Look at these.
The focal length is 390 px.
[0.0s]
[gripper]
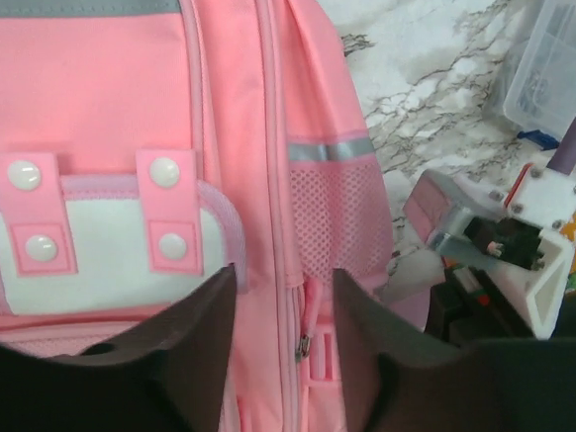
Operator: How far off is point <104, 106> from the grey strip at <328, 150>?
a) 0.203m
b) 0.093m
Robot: b
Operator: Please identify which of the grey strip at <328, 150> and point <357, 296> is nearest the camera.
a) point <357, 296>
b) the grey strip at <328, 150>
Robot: a
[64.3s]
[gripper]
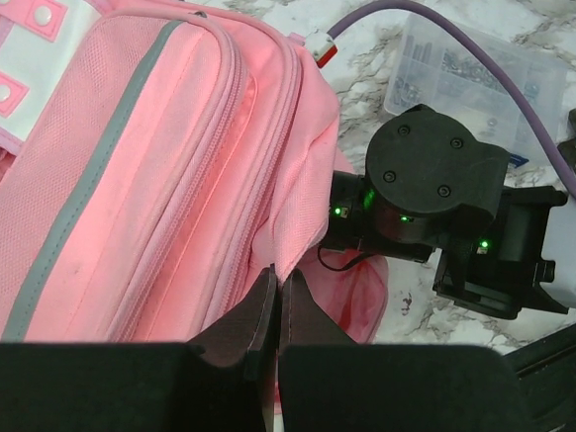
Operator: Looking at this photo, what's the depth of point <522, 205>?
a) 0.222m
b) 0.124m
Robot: a
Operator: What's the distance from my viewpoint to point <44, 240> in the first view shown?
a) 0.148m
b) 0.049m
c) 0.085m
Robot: a
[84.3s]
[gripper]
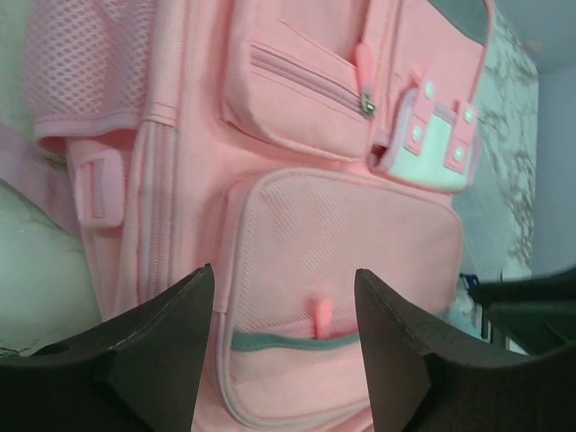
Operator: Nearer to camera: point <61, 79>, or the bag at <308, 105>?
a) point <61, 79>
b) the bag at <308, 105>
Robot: a
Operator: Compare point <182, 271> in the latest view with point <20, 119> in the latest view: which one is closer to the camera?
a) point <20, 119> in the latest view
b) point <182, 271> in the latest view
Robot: b
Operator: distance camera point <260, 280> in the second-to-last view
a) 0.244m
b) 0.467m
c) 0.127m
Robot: c
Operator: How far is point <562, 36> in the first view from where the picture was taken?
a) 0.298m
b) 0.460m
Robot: a
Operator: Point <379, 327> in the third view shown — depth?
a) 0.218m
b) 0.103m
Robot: b
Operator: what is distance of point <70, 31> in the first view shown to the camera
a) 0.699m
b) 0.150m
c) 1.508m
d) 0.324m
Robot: b
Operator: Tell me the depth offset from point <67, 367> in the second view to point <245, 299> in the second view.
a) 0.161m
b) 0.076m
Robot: b
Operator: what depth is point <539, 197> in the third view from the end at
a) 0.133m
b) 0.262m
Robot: a
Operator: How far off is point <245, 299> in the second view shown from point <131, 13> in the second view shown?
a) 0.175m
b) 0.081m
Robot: a
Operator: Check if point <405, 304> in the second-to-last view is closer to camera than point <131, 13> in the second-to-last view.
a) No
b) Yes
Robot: a
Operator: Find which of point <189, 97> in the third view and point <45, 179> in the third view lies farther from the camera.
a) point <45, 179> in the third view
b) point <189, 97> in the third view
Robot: a
